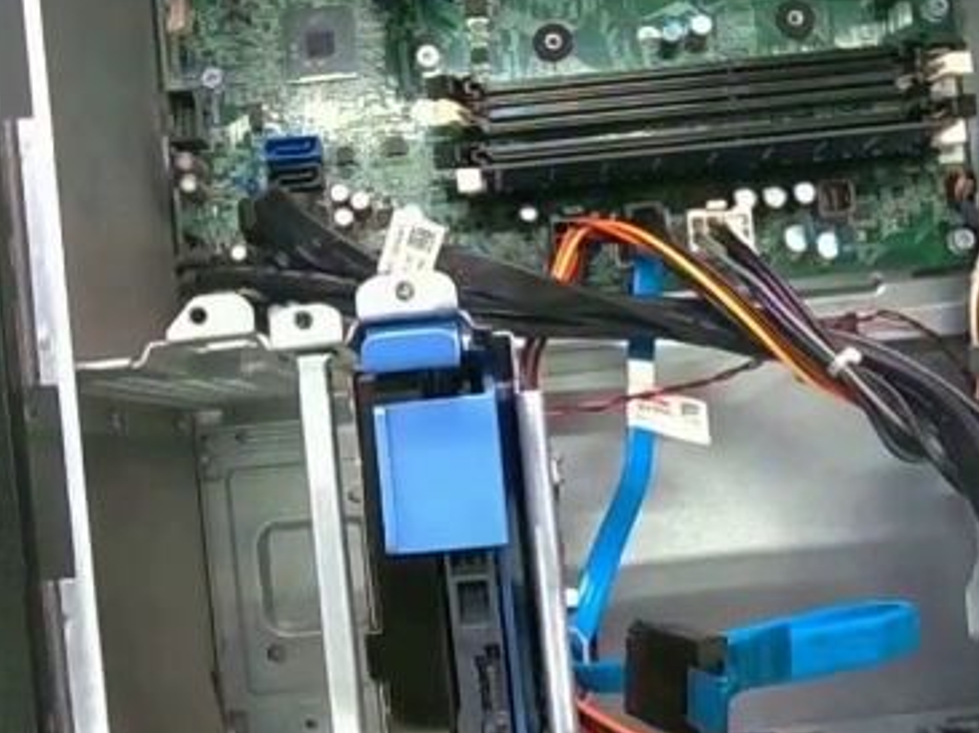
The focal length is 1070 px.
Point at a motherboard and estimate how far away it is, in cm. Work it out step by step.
Location: (501, 1)
Endpoints: (161, 25), (958, 25)
Apparent size = 958 - 161 = 797 px
Physical size ≈ 24.5 cm
Depth = focal length × physical size / apparent size = 1070 × 24.5 / 797 = 32.9 cm
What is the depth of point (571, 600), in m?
0.263
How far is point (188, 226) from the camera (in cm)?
32.2
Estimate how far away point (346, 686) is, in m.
0.186
